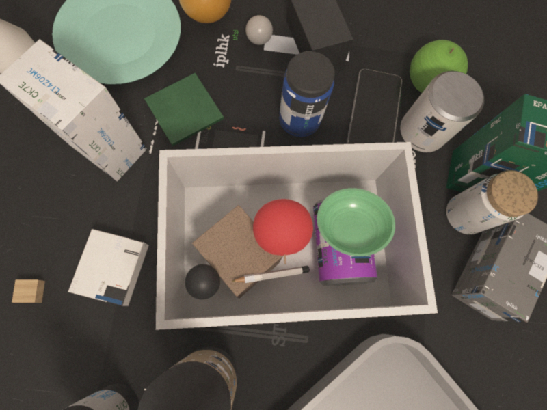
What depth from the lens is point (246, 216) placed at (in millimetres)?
473

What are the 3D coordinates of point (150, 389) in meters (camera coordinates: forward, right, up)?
(0.320, -0.101, -0.152)

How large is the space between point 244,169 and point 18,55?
30.0cm

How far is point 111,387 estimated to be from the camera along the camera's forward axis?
1.557 ft

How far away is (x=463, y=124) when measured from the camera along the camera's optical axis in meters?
0.51

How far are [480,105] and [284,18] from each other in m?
0.35

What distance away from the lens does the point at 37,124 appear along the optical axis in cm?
58.3

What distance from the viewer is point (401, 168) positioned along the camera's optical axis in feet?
1.57

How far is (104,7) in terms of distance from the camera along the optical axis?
63.6 centimetres

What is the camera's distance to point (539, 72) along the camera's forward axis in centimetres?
64.9

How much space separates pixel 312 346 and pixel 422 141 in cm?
33.0

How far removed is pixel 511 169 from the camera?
1.581ft

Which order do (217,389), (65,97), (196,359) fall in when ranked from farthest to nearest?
1. (65,97)
2. (196,359)
3. (217,389)

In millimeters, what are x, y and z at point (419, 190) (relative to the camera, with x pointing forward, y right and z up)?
(584, 219, 22)

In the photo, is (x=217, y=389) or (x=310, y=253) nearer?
(x=217, y=389)

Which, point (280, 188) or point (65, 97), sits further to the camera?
point (280, 188)

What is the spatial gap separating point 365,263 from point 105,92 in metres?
0.36
